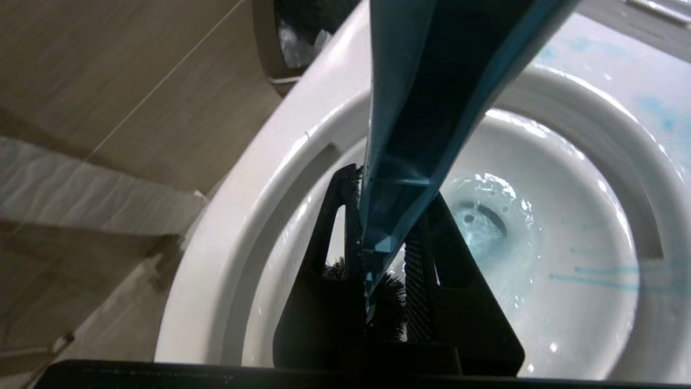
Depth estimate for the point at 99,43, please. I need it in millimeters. 449 millimeters
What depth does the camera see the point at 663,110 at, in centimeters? 23.8 centimeters
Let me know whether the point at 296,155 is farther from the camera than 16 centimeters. Yes
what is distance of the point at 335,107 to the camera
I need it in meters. 0.283 meters
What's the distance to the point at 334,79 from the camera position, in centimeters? 28.8 centimeters
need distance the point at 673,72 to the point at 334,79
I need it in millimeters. 242 millimeters
